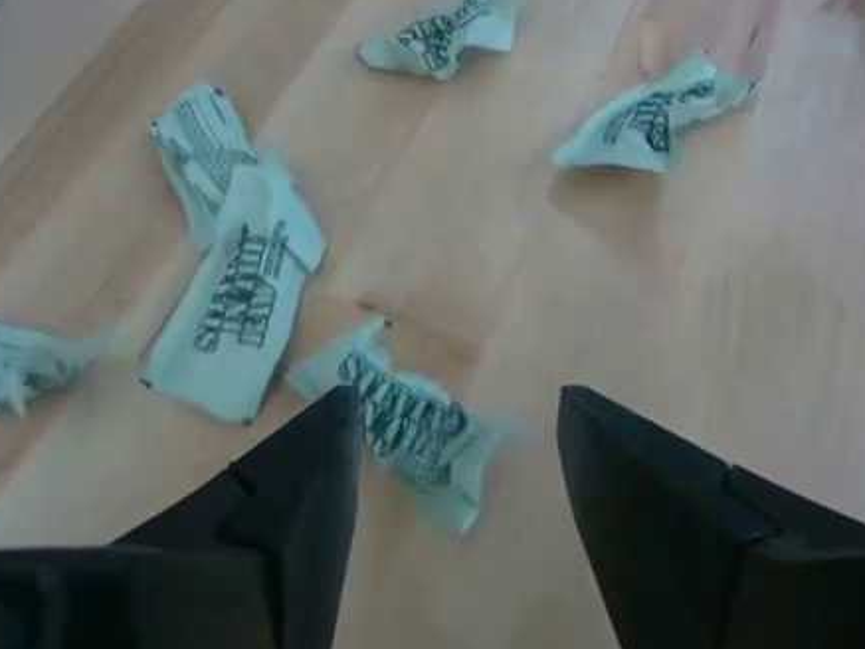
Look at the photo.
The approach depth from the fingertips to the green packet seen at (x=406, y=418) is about 0.021 m.
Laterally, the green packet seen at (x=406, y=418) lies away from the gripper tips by 0.012 m left.
